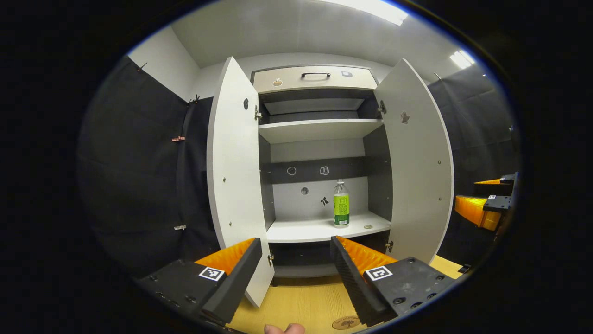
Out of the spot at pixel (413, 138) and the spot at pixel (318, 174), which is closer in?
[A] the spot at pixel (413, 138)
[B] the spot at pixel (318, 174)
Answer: A
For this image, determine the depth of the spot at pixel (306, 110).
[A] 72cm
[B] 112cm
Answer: A
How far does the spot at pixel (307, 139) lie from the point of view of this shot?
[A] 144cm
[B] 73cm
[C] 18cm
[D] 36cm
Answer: B
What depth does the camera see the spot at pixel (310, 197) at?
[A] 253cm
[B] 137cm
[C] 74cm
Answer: C
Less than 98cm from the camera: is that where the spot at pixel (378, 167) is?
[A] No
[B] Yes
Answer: B
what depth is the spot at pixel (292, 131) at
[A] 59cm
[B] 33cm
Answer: A
